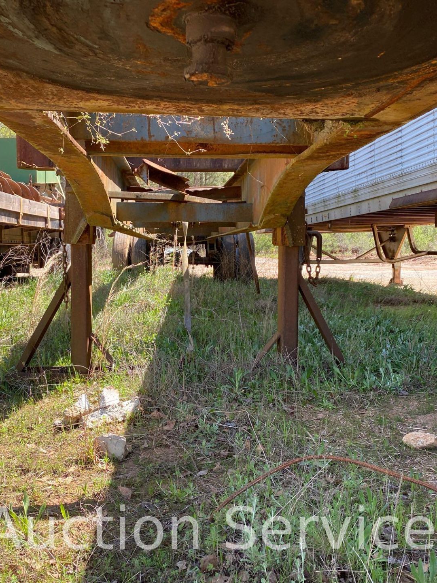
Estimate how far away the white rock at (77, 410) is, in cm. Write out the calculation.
Opposite edges: (62, 424), (88, 400)
True span ≈ 21.2 cm
Span in pixels = sqrt((88 - 62)^2 + (424 - 400)^2) = 35 px
Focal length ≈ 480 px
Depth = focal length * true span / span in pixels = 480 * 21.2 / 35 = 290.7 cm
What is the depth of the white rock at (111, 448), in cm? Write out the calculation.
Opposite edges: (95, 445), (127, 445)
True span ≈ 16.6 cm
Span in pixels = 127 - 95 = 32 px
Depth = focal length * true span / span in pixels = 480 * 16.6 / 32 = 249.0 cm
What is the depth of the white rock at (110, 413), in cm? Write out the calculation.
Opposite edges: (82, 424), (139, 402)
True span ≈ 37.1 cm
Span in pixels = sqrt((139 - 82)^2 + (424 - 402)^2) = 61 px
Depth = focal length * true span / span in pixels = 480 * 37.1 / 61 = 291.9 cm
